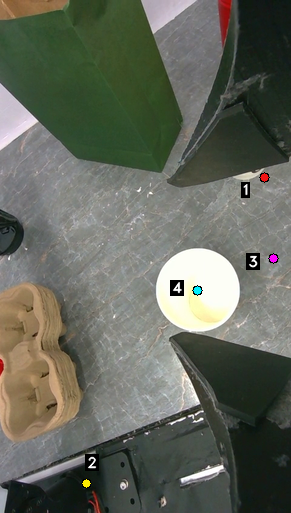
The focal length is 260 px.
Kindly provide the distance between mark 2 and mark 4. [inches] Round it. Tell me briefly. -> It's about 12 inches.
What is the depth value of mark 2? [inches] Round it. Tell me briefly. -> About 14 inches.
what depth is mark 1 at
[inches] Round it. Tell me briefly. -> Estimated at 16 inches.
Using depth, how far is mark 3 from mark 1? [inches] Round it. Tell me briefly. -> Estimated: 5 inches.
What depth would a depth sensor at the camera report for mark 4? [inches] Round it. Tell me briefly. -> Around 15 inches.
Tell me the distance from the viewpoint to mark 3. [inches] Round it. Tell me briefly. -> 14 inches, roughly.
